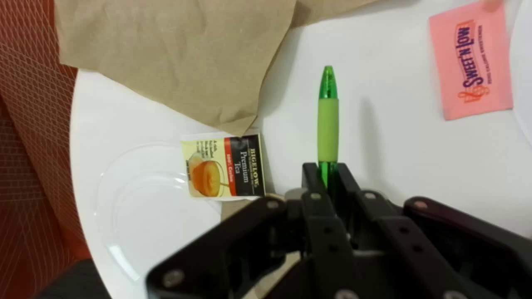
How wide must the gripper open to fit around the green pen? Use mm. Tell me briefly.
Roughly 11 mm.
So how far is the tea sachet @ (x=224, y=166) from the green pen @ (x=328, y=128)? Use mm. Tell me briefly.
It's about 99 mm.
Along its longest axis, how long is the green pen? Use mm. Tell me briefly.
It's 62 mm long.
Could you check which is nearer to the camera, the green pen or the tea sachet? Tell me briefly.
The green pen is nearer the lens.
